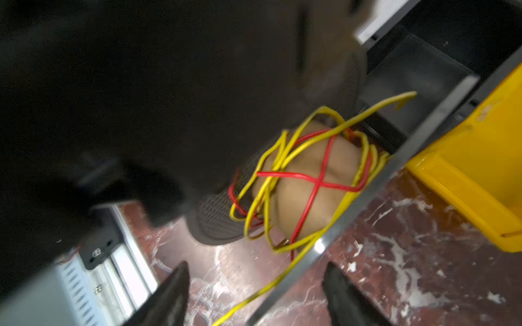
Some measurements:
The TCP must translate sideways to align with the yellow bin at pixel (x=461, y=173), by 21.7 cm to the right.
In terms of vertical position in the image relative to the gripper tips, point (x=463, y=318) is further down.
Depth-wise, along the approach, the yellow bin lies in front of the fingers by 10.3 cm.
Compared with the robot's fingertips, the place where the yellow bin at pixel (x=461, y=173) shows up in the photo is higher.
